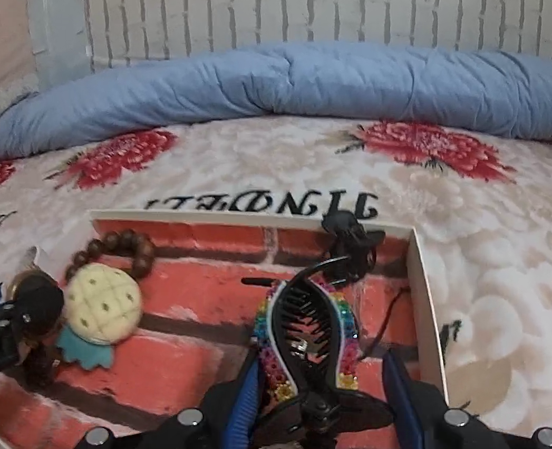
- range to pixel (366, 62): 24.3 inches.
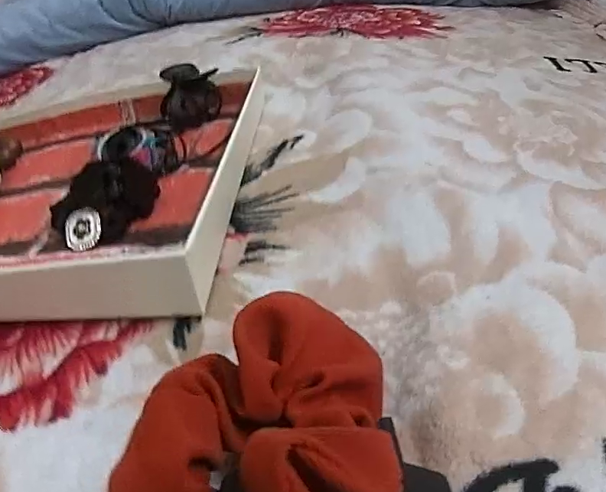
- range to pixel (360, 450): 3.4 inches.
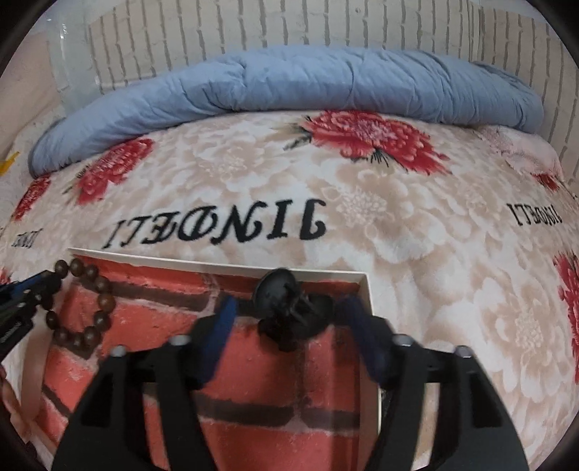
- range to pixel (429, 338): 5.3 inches.
